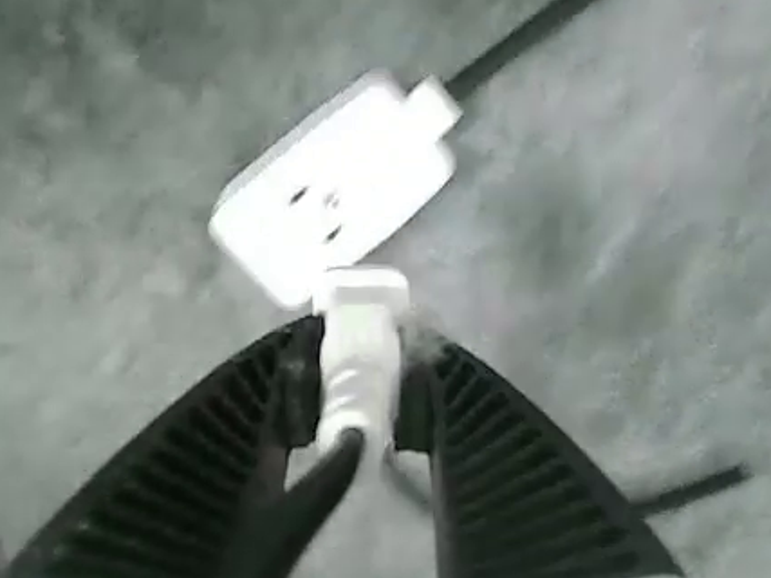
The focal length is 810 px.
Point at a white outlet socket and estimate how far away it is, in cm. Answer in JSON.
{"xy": [334, 188], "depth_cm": 19.3}
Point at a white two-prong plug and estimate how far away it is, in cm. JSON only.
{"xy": [360, 306], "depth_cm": 13.1}
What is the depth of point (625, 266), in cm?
20.9
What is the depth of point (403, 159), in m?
0.192
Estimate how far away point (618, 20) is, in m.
0.186
